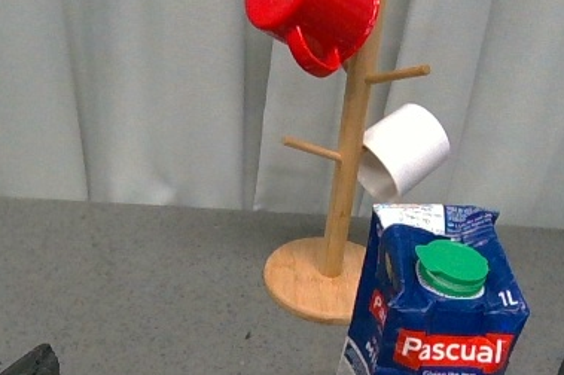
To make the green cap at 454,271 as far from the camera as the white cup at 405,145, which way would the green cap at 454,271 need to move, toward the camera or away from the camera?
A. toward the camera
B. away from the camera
B
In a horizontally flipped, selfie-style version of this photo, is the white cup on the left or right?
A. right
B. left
B
